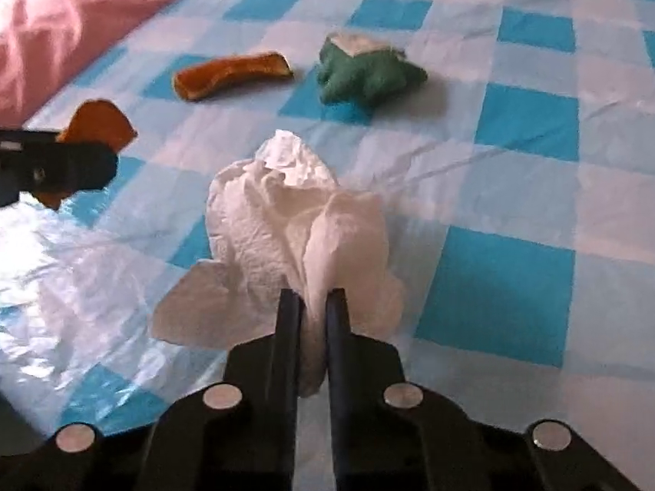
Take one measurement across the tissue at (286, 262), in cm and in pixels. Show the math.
Physical span ≈ 6.9 cm
Endpoints: (206, 227), (401, 313)
Apparent span = sqrt((401 - 206)^2 + (313 - 227)^2) = 213 px
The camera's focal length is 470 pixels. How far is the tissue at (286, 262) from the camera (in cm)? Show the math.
Distance = focal length * physical span / apparent span = 470 * 6.9 / 213 = 15.2 cm
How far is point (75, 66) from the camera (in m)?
0.348
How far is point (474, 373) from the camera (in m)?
0.145
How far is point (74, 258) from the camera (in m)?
0.209
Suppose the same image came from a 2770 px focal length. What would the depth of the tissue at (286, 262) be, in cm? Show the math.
Distance = focal length * physical span / apparent span = 2770 * 6.9 / 213 = 89.7 cm
